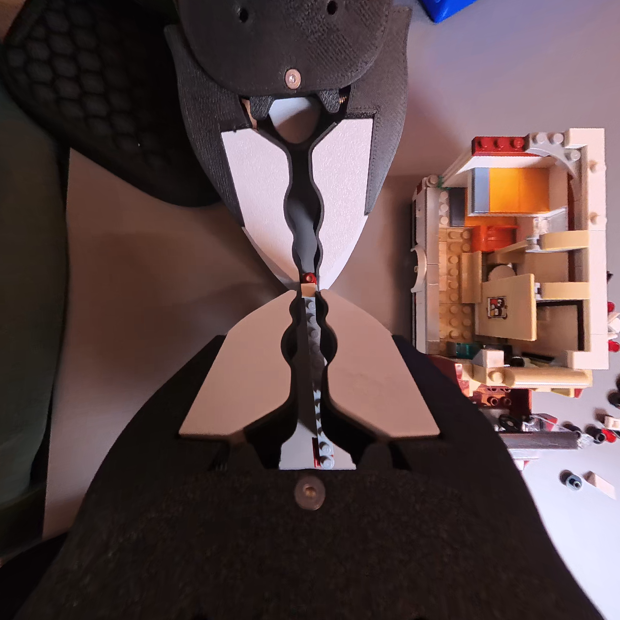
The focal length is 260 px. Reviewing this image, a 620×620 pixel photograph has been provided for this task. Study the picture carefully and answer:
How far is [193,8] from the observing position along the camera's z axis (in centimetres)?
8.7

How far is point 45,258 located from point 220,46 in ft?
0.57

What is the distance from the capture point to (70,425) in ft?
0.60

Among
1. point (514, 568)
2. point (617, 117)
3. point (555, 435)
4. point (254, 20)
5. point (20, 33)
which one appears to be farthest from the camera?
point (617, 117)

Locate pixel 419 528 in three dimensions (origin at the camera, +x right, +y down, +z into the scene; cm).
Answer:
(1.9, 3.8, 4.5)

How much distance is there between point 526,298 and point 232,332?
13.8 centimetres

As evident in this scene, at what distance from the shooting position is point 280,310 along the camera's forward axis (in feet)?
0.36

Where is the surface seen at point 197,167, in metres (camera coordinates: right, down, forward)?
(-0.074, -0.094, 0.171)

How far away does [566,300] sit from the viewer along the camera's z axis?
0.13 metres

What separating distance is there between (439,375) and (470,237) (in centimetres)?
13.0

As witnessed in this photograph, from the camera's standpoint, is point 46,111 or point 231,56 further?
point 46,111

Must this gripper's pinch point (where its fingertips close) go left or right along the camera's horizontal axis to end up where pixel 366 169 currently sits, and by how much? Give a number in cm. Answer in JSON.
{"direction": "right", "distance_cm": 2.6}

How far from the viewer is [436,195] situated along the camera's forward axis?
0.16 metres

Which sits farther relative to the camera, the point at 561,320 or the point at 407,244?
the point at 407,244

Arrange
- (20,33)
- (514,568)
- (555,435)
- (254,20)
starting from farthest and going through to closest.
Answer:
1. (20,33)
2. (555,435)
3. (254,20)
4. (514,568)

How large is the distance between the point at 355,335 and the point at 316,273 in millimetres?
65

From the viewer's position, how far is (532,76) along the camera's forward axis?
0.627 feet

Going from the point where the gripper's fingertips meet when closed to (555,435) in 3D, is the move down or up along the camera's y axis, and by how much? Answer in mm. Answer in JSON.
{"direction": "down", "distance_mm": 69}

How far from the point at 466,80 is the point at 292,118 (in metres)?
0.16

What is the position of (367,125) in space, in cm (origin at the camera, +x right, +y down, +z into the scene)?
(2.5, -7.9, 11.1)

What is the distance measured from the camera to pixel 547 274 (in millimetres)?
142

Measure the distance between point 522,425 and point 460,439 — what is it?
4.77 inches

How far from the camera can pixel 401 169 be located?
0.19 meters

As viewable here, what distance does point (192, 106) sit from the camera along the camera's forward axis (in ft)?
0.34

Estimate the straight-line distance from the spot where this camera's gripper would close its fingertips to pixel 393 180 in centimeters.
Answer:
11.5

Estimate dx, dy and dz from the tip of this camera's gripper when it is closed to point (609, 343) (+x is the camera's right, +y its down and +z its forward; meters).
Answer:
(0.214, 0.032, 0.041)

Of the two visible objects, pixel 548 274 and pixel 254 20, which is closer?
pixel 254 20
